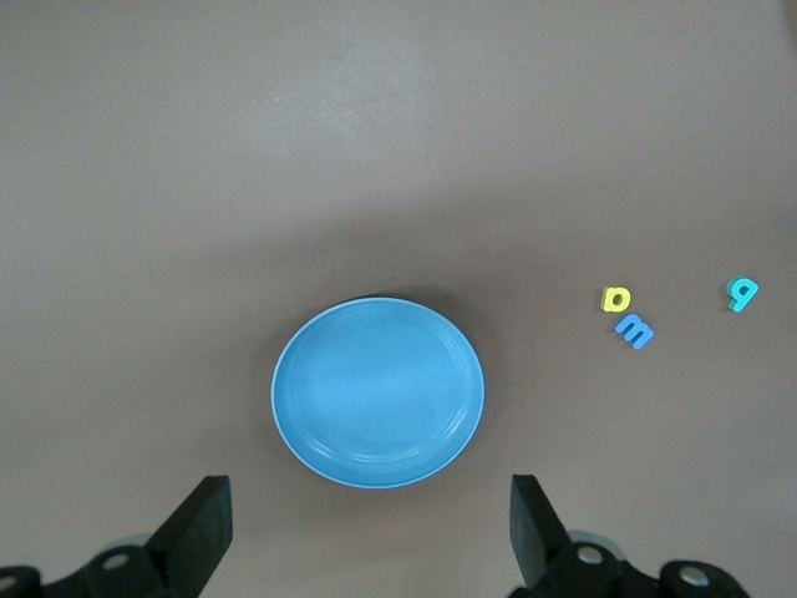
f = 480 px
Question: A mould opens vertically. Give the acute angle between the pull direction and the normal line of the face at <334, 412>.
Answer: 2°

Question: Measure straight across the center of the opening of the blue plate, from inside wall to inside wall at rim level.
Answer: 19 centimetres

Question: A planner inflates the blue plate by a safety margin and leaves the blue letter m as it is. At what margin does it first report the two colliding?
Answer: 14 centimetres

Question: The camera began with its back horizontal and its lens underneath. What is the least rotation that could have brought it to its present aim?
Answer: 16°

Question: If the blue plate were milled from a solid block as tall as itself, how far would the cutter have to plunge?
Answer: 2 centimetres

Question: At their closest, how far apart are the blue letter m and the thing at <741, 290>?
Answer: 8 centimetres

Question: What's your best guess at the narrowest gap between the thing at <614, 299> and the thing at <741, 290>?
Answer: 10 centimetres

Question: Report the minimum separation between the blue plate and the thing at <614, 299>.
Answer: 13 centimetres

